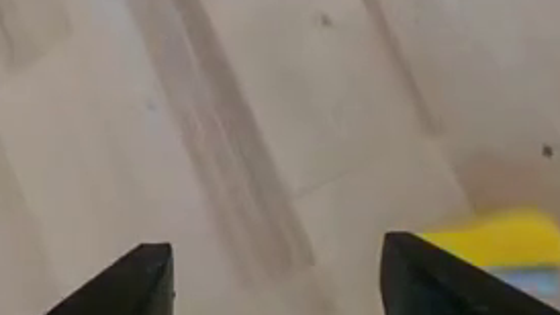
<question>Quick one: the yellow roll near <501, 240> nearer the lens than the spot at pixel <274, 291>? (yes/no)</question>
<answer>yes</answer>
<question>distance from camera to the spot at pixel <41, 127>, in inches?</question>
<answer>Around 9.0 inches.</answer>
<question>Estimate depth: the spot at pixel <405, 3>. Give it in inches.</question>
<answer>The camera is 7.3 inches from the spot at pixel <405, 3>.</answer>
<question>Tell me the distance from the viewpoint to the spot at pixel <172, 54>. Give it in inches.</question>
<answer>It's about 8.2 inches away.</answer>
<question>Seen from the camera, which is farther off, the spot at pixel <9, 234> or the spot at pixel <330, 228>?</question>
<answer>The spot at pixel <9, 234> is more distant.</answer>
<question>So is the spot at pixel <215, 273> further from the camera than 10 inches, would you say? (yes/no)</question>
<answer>no</answer>
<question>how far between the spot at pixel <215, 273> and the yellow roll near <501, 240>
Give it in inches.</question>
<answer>Close to 3.4 inches.</answer>
